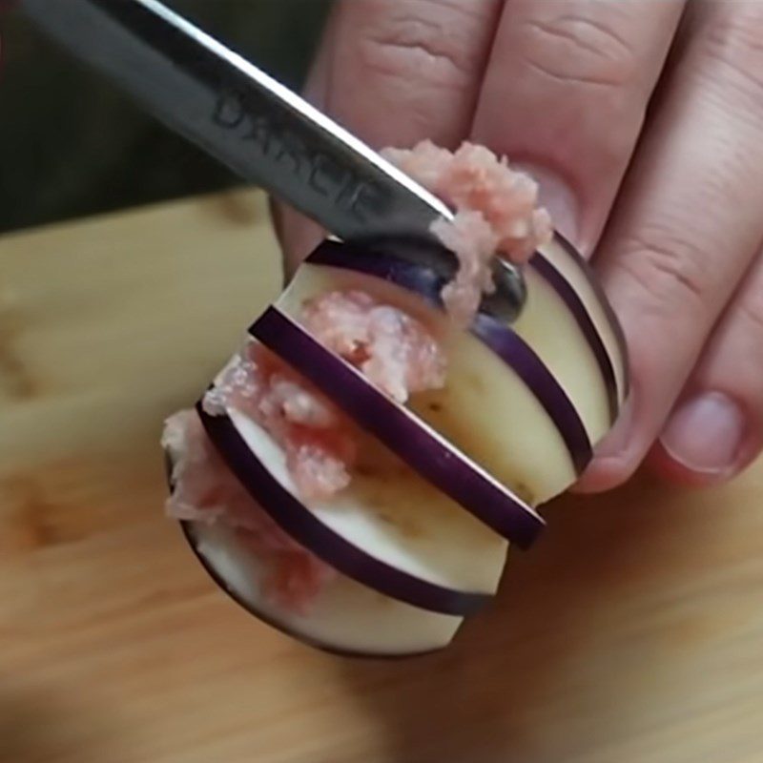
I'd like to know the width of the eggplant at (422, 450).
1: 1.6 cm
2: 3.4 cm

2

